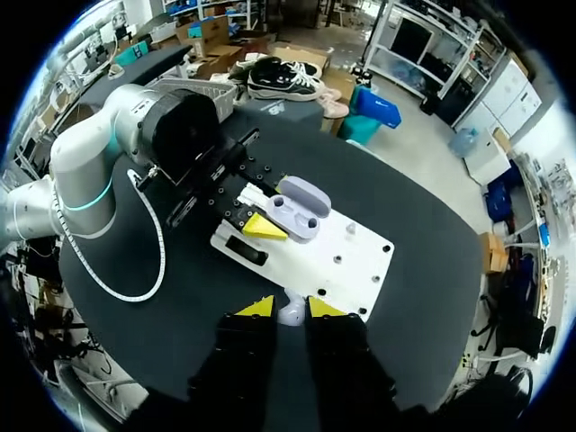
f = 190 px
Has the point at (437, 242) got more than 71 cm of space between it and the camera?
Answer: No
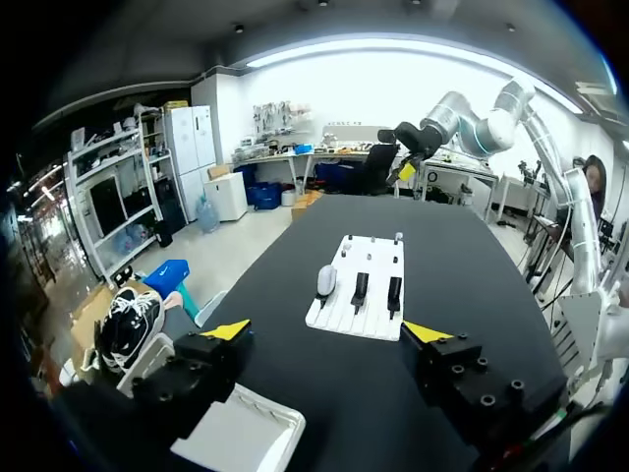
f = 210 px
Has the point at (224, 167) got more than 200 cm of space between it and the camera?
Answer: Yes
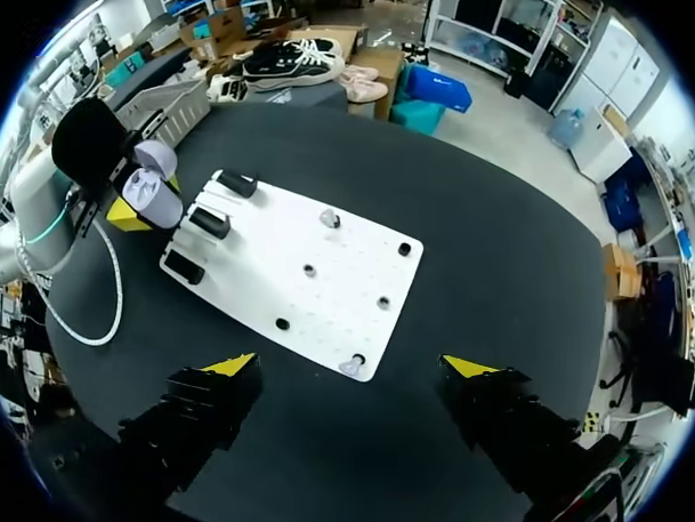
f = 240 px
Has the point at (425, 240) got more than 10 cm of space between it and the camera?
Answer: Yes
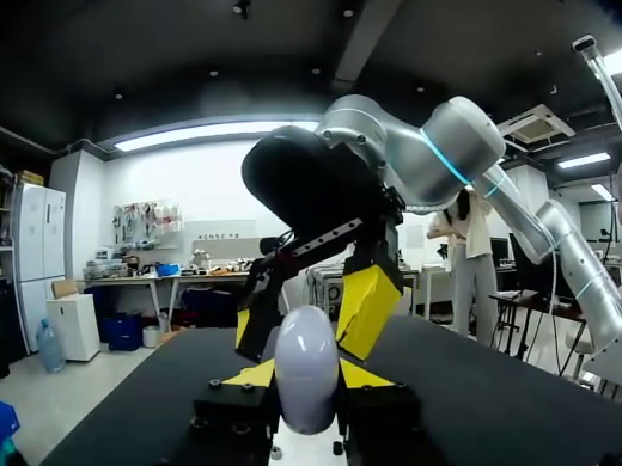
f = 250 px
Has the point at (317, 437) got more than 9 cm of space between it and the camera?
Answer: Yes
